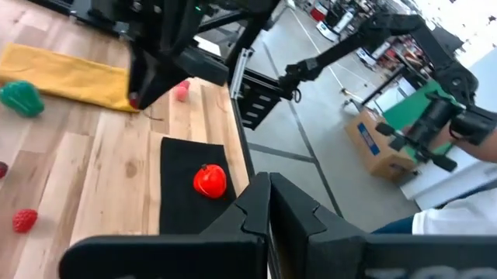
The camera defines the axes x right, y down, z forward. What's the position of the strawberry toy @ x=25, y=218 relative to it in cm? (-27.3, 9.3, 30.3)
